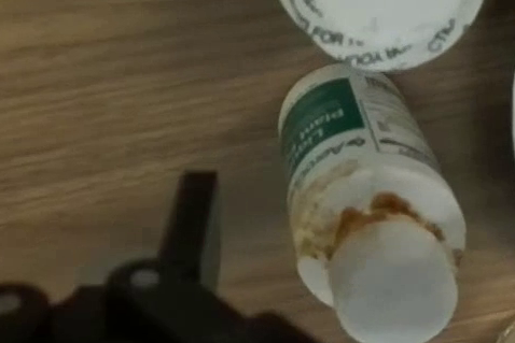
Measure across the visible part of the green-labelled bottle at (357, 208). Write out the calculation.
True size ≈ 3.9 cm
Edges: (289, 221), (452, 192)
Apparent size = √((452 - 289)² + (221 - 192)²) = 166 px
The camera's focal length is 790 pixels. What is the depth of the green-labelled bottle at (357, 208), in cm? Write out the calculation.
Distance = focal length · true size / apparent size = 790 · 3.9 / 166 = 18.6 cm
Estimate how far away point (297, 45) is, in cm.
24.7
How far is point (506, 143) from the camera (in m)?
0.263
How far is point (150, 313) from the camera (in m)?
0.106
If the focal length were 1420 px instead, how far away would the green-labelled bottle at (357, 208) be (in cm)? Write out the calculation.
Distance = focal length · true size / apparent size = 1420 · 3.9 / 166 = 33.4 cm
